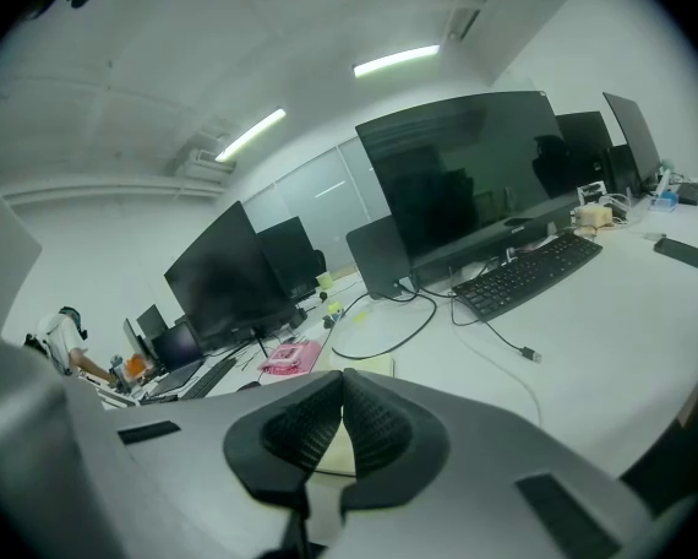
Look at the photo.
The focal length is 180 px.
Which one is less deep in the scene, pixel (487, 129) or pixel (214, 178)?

pixel (487, 129)

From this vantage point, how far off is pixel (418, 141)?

35.5cm

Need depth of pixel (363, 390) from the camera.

8.4cm

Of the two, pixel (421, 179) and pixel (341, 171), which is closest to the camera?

pixel (421, 179)

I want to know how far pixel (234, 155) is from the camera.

290.7cm

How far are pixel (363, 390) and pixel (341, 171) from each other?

331.9cm

